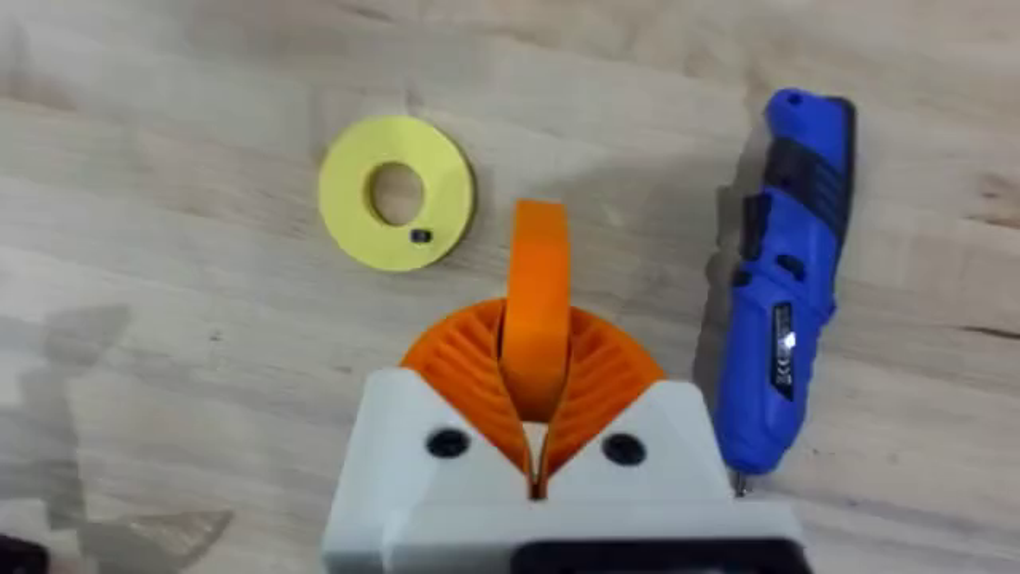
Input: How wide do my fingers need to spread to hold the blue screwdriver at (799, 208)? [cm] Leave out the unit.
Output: 5.3
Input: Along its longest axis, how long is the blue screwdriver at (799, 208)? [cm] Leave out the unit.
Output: 20.4
